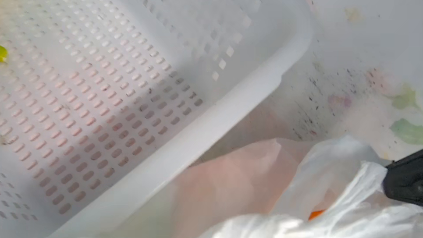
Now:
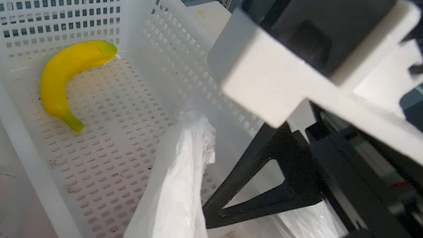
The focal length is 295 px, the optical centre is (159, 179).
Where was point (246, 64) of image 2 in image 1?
moved
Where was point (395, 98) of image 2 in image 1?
moved
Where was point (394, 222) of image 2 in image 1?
moved
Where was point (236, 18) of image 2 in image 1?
moved
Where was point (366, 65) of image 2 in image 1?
out of view
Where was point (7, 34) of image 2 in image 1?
out of view
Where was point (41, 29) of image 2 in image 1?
out of view
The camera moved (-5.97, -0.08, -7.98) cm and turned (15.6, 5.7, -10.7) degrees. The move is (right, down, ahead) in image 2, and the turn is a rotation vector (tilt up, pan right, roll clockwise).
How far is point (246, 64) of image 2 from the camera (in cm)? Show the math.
Match in image 1: it moved, so can't triangulate
Depth ≈ 7.5 cm
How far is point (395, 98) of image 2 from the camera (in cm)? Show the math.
Match in image 1: it moved, so can't triangulate
Depth ≈ 9.8 cm
